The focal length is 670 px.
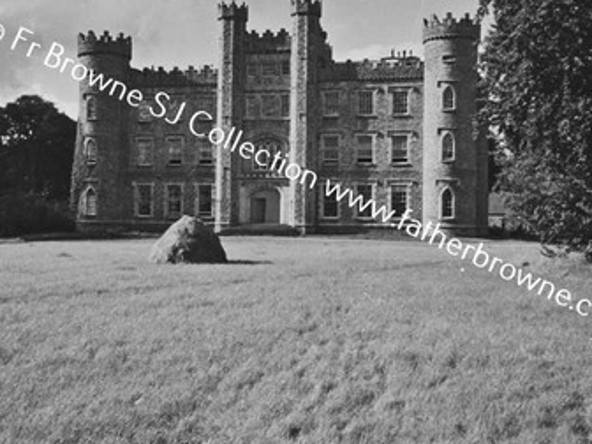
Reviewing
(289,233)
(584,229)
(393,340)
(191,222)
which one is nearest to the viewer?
(393,340)

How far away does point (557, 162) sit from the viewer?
1617cm

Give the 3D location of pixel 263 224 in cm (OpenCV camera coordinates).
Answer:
(-220, 14, 4566)

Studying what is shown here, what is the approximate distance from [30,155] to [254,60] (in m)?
35.4

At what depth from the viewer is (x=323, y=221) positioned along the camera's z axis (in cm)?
4551

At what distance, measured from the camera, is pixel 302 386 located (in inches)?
238

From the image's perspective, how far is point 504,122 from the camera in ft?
58.2

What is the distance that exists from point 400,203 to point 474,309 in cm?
3487

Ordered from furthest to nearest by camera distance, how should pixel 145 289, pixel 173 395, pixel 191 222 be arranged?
pixel 191 222 > pixel 145 289 > pixel 173 395

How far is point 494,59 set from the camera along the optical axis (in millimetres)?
17537

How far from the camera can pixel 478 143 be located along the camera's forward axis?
43.5m

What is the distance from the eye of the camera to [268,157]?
46980 millimetres

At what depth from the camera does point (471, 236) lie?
4148cm

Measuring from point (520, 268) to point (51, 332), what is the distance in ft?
40.7

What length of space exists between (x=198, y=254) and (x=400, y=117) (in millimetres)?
29338

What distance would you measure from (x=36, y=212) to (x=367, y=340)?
39.5m

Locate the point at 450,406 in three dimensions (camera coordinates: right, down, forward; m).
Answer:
(1.29, 1.53, 5.67)

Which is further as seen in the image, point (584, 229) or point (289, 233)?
point (289, 233)

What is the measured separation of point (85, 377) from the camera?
606cm

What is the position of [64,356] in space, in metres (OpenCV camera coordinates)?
(-2.27, 1.31, 6.74)

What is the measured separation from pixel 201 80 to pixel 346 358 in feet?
143

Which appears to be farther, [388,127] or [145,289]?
[388,127]
